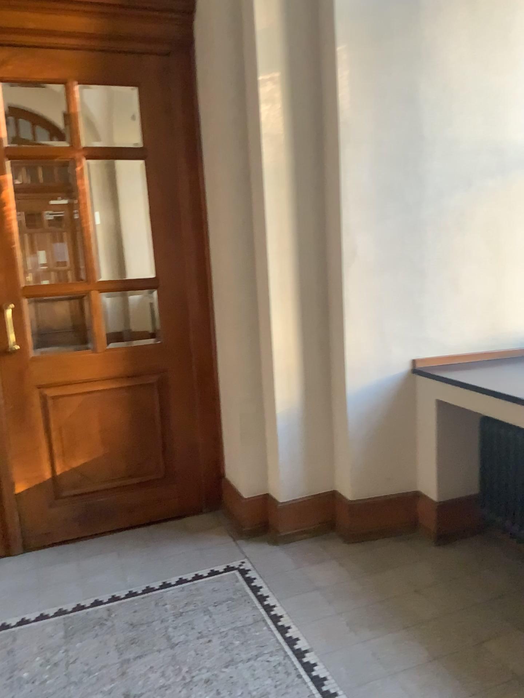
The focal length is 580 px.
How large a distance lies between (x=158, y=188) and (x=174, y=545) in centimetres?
196

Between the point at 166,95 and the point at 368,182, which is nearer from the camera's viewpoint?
the point at 368,182

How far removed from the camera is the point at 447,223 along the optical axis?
3.00m

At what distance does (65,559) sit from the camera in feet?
9.93

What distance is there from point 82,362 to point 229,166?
133cm

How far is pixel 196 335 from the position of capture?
3369 mm

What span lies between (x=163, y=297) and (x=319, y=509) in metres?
1.47

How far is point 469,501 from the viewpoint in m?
3.06

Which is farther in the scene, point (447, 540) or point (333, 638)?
point (447, 540)

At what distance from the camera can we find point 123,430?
332cm

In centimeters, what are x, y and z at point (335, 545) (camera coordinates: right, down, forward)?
(39, 107, 302)

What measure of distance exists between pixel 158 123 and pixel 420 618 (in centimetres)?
274

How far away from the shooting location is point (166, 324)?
3326 millimetres

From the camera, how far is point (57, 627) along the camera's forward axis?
2467 millimetres

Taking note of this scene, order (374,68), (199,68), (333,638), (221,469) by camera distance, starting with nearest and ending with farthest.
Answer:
(333,638), (374,68), (199,68), (221,469)

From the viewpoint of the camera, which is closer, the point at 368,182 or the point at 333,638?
the point at 333,638

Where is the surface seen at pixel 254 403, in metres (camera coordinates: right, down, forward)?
(-0.04, 0.34, 3.16)

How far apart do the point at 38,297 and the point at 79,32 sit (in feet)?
4.47

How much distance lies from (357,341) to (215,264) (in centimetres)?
86

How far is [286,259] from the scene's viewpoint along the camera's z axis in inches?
117

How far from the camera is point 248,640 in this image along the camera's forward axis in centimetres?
232

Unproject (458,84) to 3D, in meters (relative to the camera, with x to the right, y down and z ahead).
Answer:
(1.00, -1.29, 2.90)

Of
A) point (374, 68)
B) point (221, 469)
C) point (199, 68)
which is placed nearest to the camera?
point (374, 68)
